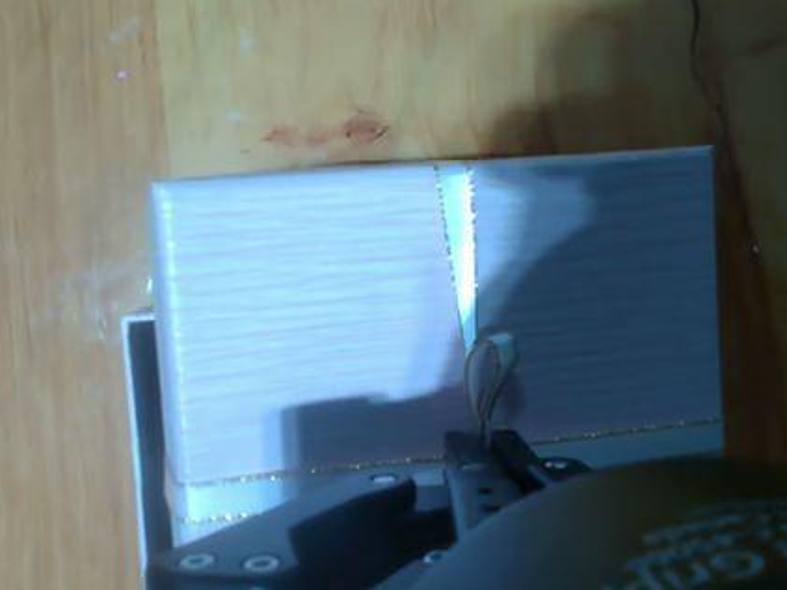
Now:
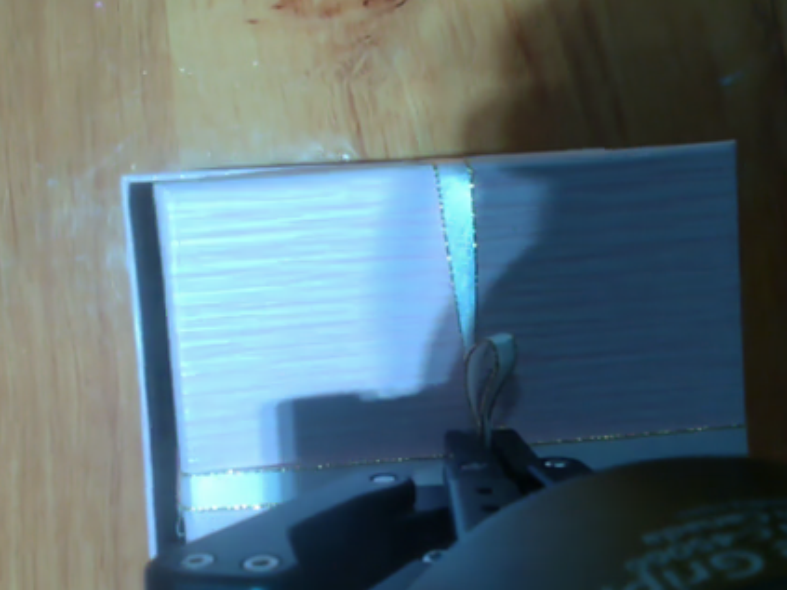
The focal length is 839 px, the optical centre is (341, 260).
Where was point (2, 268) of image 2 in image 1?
[17, 377]
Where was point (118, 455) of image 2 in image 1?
[122, 548]
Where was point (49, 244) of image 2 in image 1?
[60, 354]
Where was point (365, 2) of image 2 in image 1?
[347, 133]
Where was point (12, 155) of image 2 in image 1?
[26, 273]
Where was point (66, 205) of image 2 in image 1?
[75, 319]
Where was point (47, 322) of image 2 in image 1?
[58, 426]
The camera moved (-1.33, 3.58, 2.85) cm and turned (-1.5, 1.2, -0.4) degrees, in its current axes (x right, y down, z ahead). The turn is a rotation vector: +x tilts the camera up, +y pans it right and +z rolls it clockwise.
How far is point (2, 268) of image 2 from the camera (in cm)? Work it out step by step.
Same point in image 1: (17, 377)
Lens distortion: small
With the camera's turn undone = (17, 377) rotated by (1.5, -1.2, 0.4) degrees = (-3, 353)
Disparity in y = 353 - 268 = 85 px
Pixels from centre = 353 - 260 = 93 px
Depth = (focal length · move down - pixels from centre · move ahead) / disparity = (839 · 3.58 - 93 · 2.85) / 85 = (3003.62 - 265.05) / 85 = 2738.57 / 85 = 32.2 cm
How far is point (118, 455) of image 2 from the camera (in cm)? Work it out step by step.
Same point in image 1: (122, 548)
Lens distortion: small
With the camera's turn undone = (122, 548) rotated by (1.5, -1.2, 0.4) degrees = (103, 524)
Disparity in y = 524 - 455 = 69 px
Pixels from centre = 524 - 260 = 264 px
Depth = (focal length · move down - pixels from centre · move ahead) / disparity = (839 · 3.58 - 264 · 2.85) / 69 = (3003.62 - 752.4) / 69 = 2251.22 / 69 = 32.6 cm
